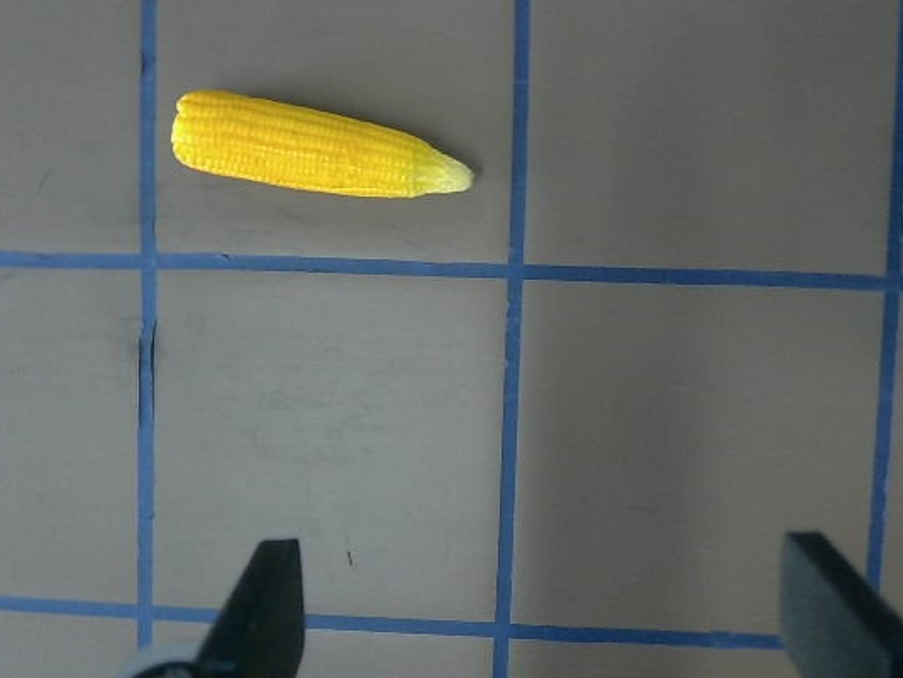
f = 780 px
Centering the tool tip on the corn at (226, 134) calls for a sideways translation of 6.2 inches to the left.
Relative to where the jaws point in the wrist view, the corn is 4.2 inches up.
In the gripper's forward direction, the gap from the tips to the corn measures 12.3 inches.
